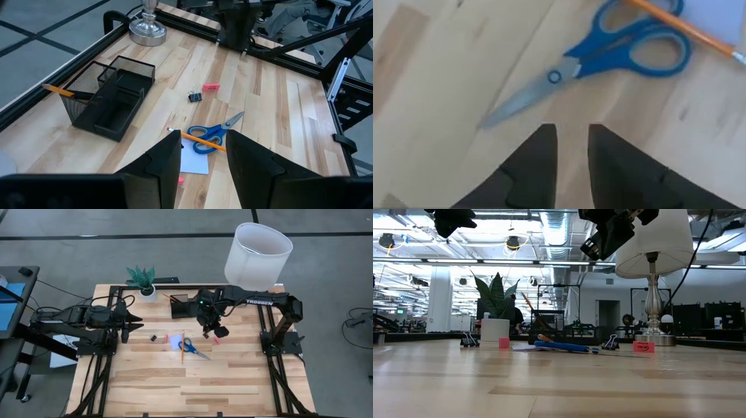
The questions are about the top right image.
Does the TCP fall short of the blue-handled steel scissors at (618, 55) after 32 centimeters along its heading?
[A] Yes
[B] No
[B] No

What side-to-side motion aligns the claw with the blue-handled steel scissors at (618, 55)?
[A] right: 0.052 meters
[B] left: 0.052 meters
[A] right: 0.052 meters

